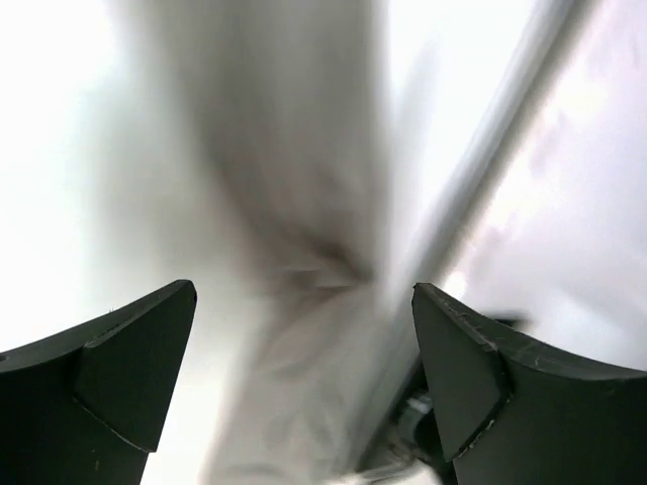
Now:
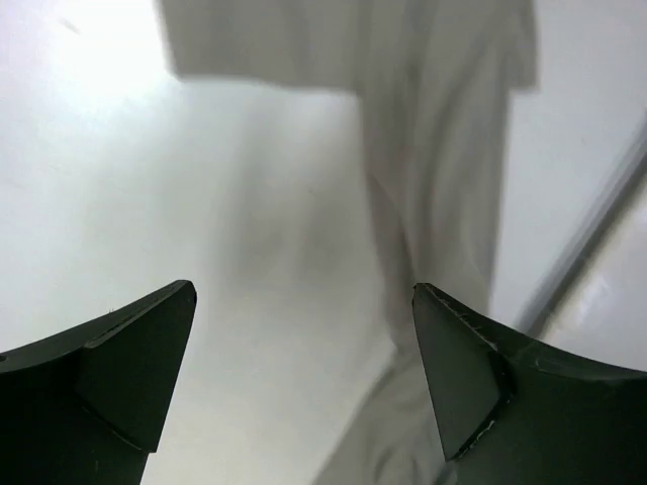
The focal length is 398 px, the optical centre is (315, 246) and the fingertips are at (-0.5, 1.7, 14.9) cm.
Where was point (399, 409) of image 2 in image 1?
[279, 376]
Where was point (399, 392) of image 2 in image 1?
[285, 355]
